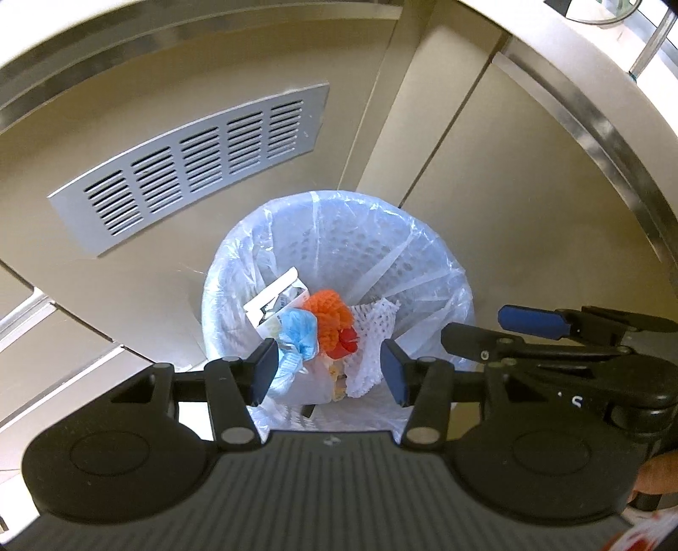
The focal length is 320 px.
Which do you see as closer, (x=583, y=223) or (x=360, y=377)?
(x=583, y=223)

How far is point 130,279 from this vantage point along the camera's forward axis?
0.857 ft

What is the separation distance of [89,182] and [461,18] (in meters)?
0.314

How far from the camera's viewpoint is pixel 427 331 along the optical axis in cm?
30.8

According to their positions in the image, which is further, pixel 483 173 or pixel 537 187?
pixel 483 173

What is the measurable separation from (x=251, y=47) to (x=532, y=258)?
0.299 metres

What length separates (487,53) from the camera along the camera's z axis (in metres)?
0.196

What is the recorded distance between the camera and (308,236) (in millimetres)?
327

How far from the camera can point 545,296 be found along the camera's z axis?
0.881 ft

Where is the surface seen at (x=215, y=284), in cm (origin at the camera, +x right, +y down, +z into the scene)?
(-9.4, 1.2, 24.4)

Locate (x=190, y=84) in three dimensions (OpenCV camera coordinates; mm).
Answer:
(-83, -110, 151)

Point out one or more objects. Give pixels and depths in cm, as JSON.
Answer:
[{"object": "lined bin", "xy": [460, 276], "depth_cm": 29.2}, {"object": "orange netting", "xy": [329, 316], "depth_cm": 33.0}, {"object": "blue wad", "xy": [302, 331], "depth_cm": 31.1}]

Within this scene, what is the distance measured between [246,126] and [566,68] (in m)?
0.240

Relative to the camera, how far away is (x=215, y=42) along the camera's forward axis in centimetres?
13.6

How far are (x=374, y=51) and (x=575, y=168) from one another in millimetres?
193

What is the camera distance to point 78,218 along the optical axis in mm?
165

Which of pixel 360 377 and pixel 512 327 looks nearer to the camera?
pixel 512 327

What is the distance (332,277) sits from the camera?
0.391m
